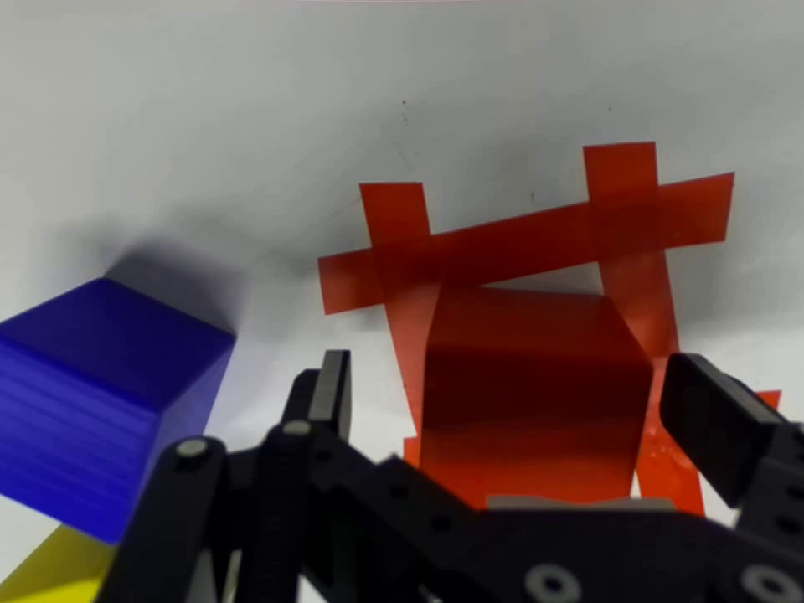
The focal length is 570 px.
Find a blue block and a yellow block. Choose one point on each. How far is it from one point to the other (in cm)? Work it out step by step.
Blue block: at (101, 367), depth ≈ 15.0 cm
Yellow block: at (60, 572), depth ≈ 17.7 cm
Gap across the image ≈ 7.1 cm
Depth gap = 17.7 - 15.0 = 2.7 cm
Total distance = √(gap across the image² + depth gap²) = √(7.1² + 2.7²) = 7.6 cm
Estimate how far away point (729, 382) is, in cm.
13.7
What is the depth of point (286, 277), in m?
0.181
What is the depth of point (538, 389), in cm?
12.5
